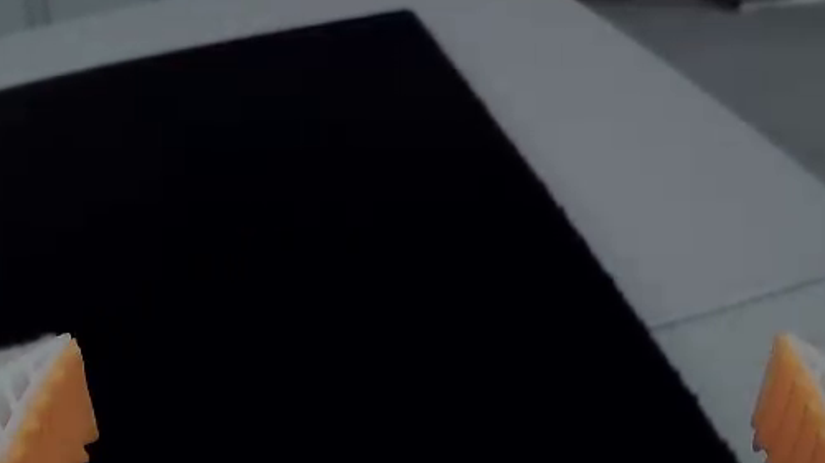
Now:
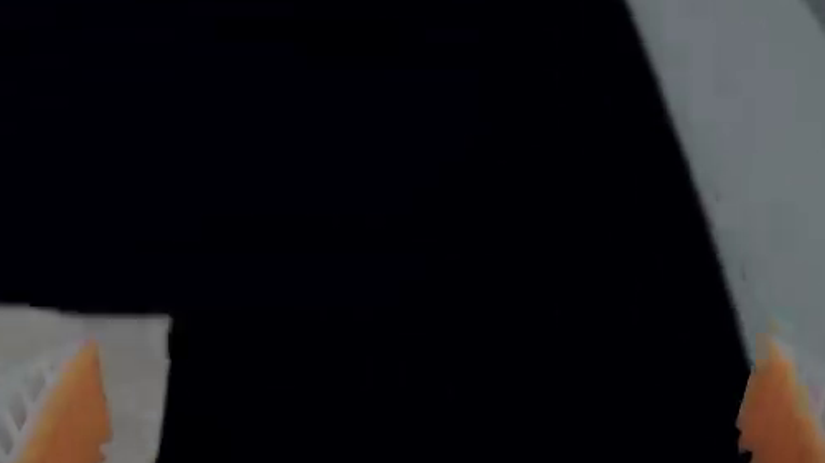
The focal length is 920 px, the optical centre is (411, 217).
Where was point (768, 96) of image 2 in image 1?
[599, 85]
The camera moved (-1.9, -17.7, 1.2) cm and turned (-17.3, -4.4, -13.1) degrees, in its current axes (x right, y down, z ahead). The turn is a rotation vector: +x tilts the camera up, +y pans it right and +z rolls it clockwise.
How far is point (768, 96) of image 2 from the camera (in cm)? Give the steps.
In image 1: (599, 85)
Lens distortion: too large to triangulate
Depth by eye ≈ 63.0 cm
